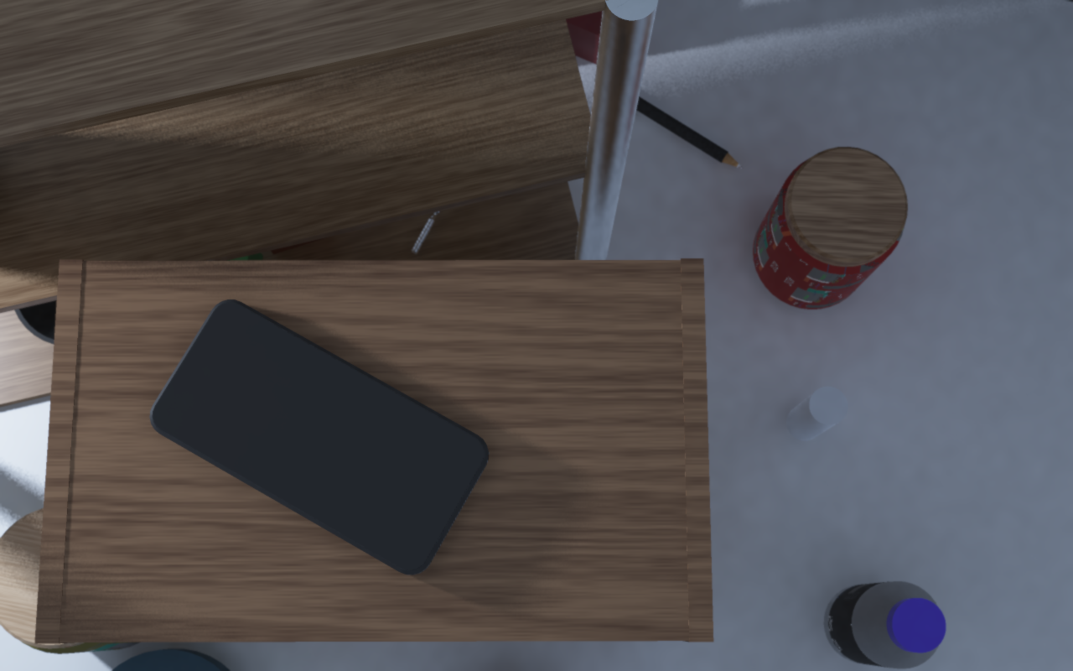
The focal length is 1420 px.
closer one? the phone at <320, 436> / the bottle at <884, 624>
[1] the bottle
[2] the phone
[2] the phone
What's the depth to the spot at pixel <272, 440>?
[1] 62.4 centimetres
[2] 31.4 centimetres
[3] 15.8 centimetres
[1] 62.4 centimetres
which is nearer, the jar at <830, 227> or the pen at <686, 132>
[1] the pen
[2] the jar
[2] the jar
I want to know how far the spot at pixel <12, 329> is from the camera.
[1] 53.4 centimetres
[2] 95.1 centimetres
[2] 95.1 centimetres
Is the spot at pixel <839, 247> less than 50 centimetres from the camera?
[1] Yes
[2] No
[2] No
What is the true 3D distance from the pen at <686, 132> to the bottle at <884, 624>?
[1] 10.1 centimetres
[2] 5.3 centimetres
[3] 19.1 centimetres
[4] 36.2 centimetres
[4] 36.2 centimetres
